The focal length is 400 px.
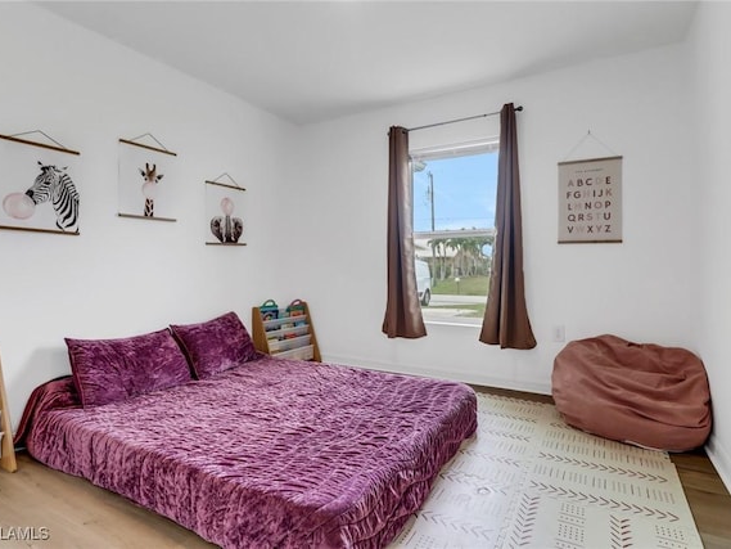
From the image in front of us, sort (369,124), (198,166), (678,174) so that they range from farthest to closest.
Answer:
(369,124) > (198,166) > (678,174)

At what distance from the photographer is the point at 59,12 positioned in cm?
241

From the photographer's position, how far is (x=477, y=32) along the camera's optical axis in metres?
2.57

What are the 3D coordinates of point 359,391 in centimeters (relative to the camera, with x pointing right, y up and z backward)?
(-4, -74, -256)

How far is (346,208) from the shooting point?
4.10 m

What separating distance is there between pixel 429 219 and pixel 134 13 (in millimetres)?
2608

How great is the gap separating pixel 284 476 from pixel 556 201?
2728 mm

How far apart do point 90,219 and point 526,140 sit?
10.4ft

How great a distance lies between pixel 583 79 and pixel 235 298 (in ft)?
10.9

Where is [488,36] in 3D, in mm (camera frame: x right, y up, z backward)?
(803, 1546, -2619)

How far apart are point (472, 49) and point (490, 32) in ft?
0.69

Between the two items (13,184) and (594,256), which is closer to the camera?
(13,184)

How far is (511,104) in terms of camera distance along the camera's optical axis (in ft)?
10.4

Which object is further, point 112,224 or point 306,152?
point 306,152

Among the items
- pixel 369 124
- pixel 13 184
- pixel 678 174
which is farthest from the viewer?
pixel 369 124

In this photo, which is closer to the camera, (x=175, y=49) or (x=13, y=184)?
(x=13, y=184)

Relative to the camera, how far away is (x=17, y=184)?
2275 millimetres

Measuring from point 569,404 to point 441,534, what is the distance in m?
1.41

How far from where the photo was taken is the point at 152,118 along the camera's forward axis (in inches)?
117

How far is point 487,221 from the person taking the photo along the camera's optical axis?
3494 mm

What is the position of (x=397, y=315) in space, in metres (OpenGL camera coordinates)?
(0.29, -0.37, -3.65)

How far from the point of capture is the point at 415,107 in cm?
371

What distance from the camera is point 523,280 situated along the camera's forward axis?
3193mm
